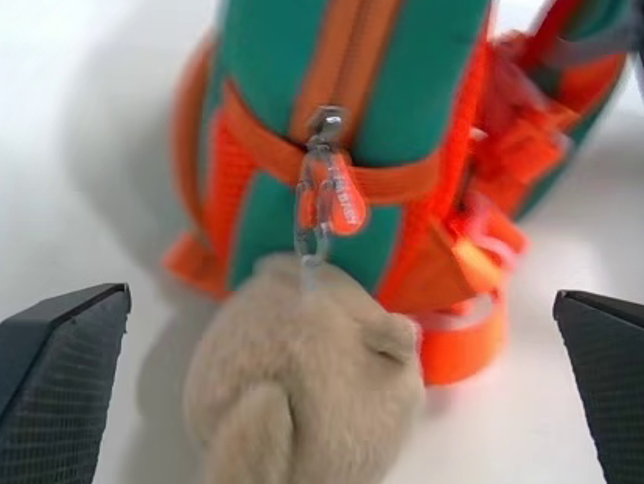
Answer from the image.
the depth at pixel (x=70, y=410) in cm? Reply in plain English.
Maybe 7.6 cm.
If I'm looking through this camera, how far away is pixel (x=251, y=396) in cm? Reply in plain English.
The depth is 13.0 cm.
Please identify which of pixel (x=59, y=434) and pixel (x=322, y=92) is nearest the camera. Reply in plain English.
Pixel (x=59, y=434), it seems.
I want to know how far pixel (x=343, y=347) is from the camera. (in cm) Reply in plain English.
Close to 13.8 cm.
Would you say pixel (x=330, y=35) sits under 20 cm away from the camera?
Yep.
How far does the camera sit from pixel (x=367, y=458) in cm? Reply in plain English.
I'd say 13.4 cm.
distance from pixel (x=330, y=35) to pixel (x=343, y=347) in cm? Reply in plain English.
Around 6.9 cm.
